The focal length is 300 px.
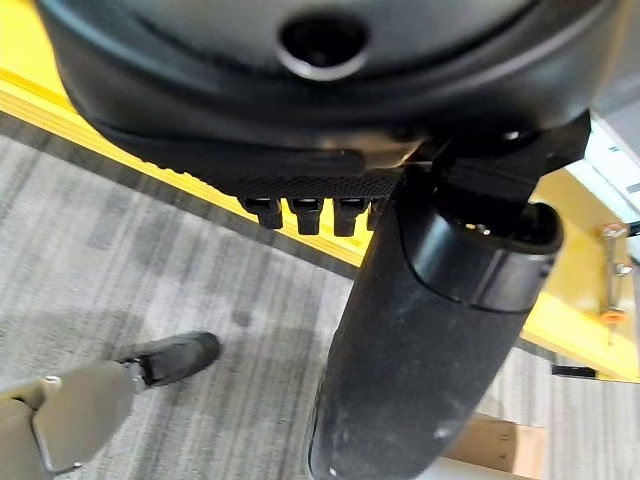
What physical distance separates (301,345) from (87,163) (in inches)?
19.72

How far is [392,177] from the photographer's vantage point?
3.21 inches

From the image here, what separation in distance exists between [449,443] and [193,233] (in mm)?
573

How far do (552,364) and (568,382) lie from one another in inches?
3.79

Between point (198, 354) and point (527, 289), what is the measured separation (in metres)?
0.552

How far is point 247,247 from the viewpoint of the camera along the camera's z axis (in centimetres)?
59.7

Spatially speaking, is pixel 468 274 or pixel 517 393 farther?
pixel 517 393

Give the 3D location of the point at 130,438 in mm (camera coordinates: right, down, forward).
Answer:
(-318, 291, 472)

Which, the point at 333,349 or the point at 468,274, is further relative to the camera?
the point at 333,349

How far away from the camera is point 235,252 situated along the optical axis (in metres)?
0.586

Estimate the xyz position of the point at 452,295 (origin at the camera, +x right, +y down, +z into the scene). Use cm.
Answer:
(2.3, 0.8, 5.9)

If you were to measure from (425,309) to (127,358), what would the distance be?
57.0 centimetres

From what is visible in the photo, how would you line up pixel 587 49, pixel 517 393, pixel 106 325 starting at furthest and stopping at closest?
1. pixel 517 393
2. pixel 106 325
3. pixel 587 49

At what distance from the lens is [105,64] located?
4.4 cm

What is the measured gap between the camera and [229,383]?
1.780ft

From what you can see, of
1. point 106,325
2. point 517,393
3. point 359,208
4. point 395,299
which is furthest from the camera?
point 517,393

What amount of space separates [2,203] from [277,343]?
494mm

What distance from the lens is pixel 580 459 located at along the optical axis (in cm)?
95.4

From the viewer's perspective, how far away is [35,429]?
8.65 inches

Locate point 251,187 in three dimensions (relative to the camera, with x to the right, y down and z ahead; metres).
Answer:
(-0.024, -0.019, 0.087)

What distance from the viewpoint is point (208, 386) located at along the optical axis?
53.0 centimetres

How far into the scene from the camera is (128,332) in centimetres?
49.8

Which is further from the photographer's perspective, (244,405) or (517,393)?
(517,393)
